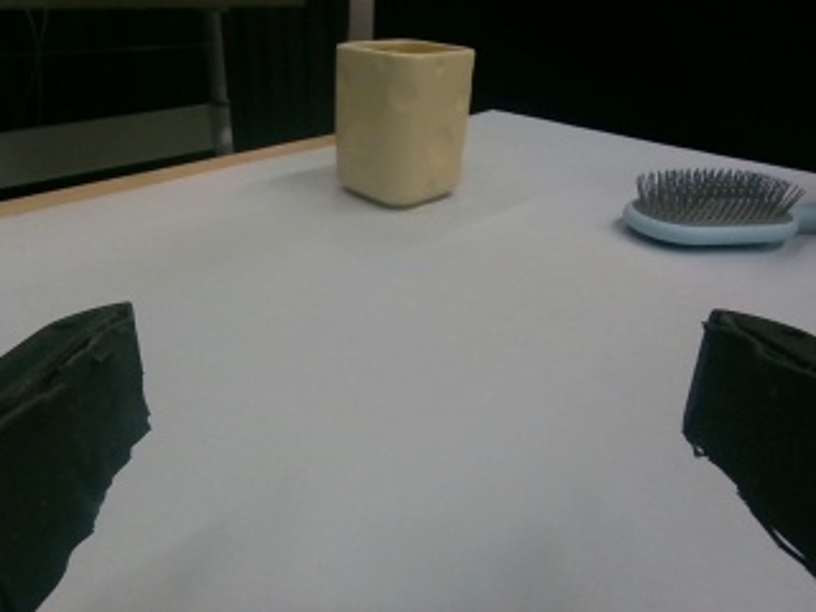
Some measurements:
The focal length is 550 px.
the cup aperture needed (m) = 0.097
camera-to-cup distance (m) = 0.375
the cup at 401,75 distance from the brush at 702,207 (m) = 0.232
